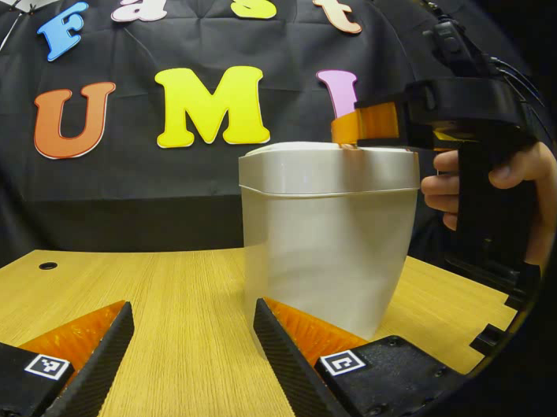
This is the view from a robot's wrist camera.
Seen from the camera, the spot at pixel (113, 179) lies at a depth of 567 mm.
The depth of the wooden table at pixel (135, 297) is 362 mm.
From the lens, the spot at pixel (209, 103) is about 659 mm away.
